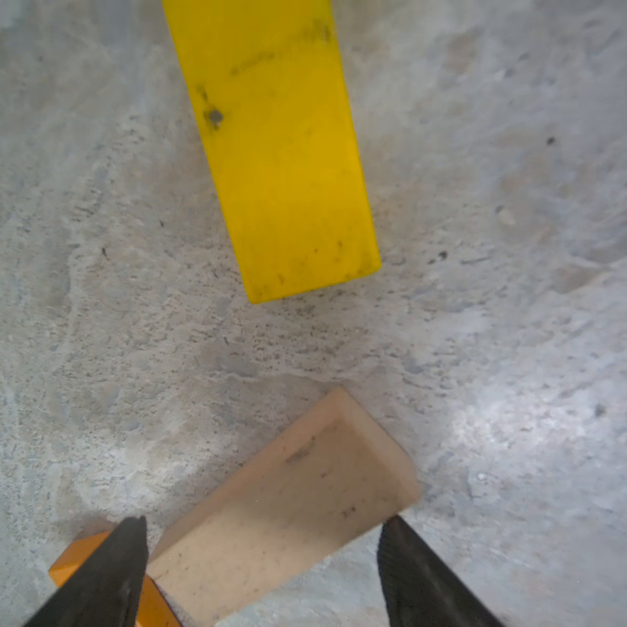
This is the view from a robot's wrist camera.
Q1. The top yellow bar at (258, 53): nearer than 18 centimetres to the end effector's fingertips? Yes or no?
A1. yes

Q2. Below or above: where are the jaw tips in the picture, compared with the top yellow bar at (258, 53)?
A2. below

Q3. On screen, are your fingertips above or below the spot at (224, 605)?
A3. above

